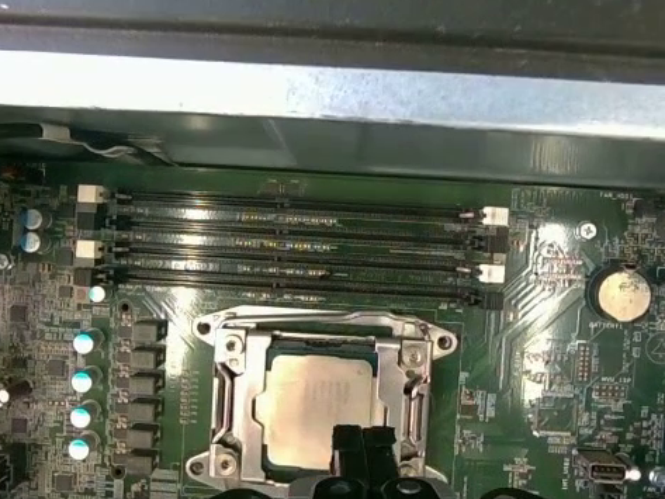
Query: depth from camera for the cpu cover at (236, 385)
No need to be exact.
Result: The cpu cover at (236, 385) sits about 21 cm away.
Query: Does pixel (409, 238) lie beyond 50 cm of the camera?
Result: No.
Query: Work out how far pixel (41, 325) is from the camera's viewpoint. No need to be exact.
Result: About 22 cm.
